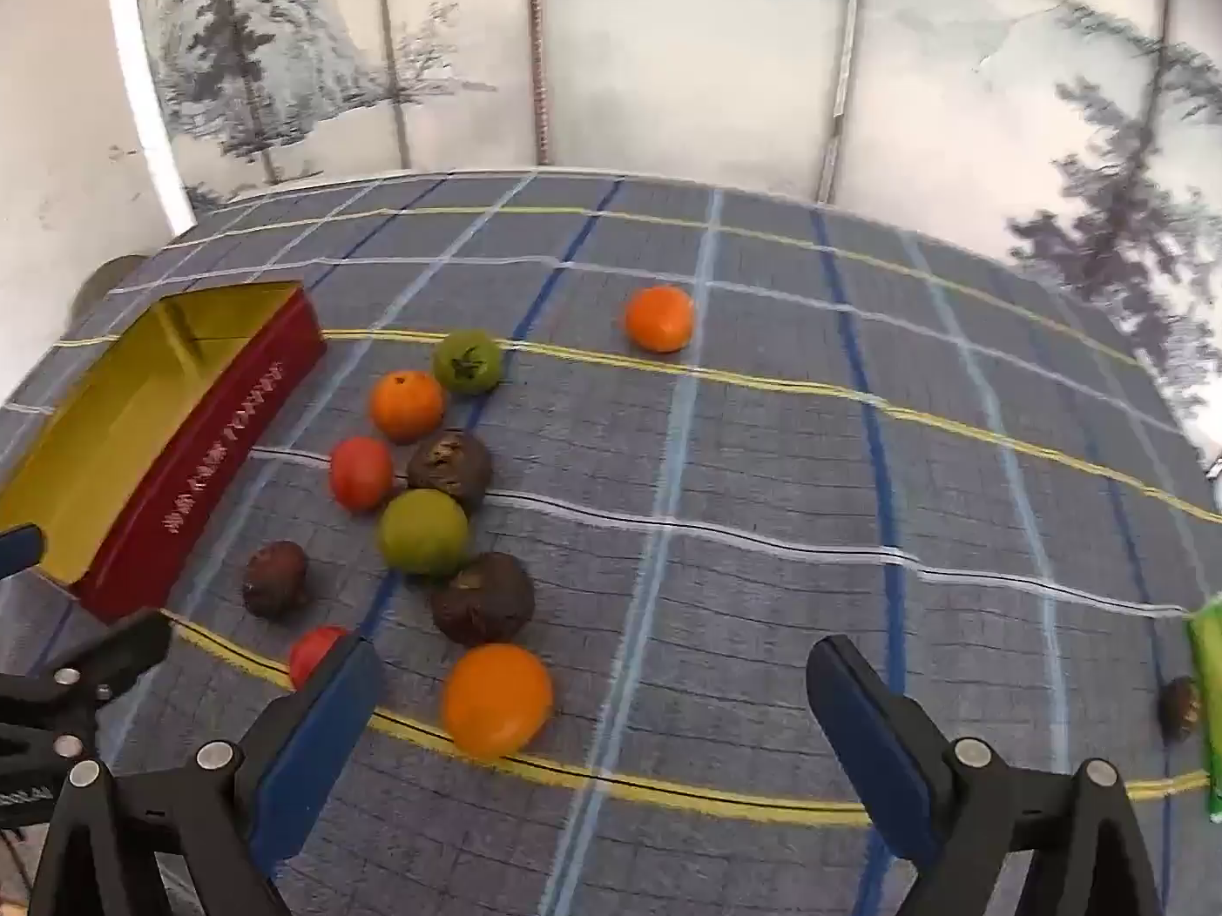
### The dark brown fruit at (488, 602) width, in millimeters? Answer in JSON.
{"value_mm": 37}

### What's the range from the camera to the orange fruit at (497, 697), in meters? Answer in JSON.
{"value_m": 0.157}

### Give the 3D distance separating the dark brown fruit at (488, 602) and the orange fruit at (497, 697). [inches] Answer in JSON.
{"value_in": 1.3}

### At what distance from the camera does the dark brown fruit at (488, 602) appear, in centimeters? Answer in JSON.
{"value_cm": 17.9}

